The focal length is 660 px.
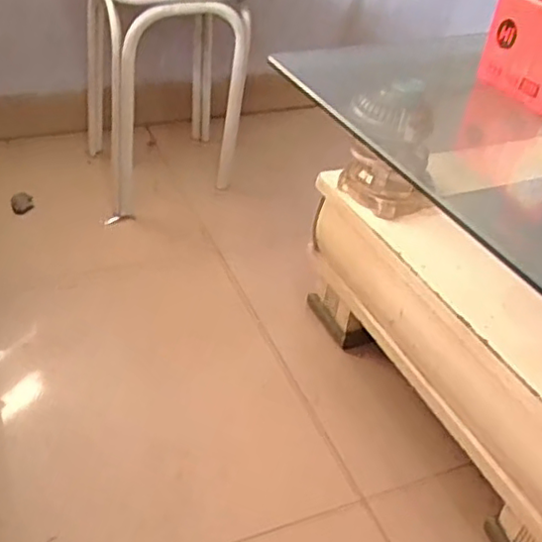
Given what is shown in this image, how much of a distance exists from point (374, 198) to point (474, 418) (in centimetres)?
33.5

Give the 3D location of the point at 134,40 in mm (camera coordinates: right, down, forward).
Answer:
(-241, -407, 1140)

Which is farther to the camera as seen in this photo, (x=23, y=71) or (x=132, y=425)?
(x=23, y=71)

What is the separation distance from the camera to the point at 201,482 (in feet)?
2.84

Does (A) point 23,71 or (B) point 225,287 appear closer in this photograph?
(B) point 225,287

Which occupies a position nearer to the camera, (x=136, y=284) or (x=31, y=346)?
(x=31, y=346)

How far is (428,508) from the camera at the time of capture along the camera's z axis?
35.15 inches

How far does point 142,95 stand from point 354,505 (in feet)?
3.51

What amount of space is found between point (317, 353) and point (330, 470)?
22.8 centimetres

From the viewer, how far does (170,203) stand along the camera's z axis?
1408 mm

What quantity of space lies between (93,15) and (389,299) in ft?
2.73

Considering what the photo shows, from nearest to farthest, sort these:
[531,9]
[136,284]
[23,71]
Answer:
1. [531,9]
2. [136,284]
3. [23,71]

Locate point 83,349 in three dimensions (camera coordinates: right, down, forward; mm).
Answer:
(-315, 132, 1087)

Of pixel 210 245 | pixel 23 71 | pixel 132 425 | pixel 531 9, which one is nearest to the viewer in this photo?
pixel 531 9

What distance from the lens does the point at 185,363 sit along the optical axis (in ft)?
3.43

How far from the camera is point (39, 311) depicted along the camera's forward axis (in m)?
1.17

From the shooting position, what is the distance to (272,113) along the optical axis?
5.734 ft

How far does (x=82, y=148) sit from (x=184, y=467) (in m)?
0.90

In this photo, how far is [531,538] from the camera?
2.563 feet

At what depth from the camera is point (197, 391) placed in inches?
39.39

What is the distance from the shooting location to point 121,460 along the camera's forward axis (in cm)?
87.2

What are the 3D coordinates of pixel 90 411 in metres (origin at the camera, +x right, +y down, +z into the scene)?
(-0.266, 0.207, 0.955)

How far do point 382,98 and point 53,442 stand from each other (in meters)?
0.65
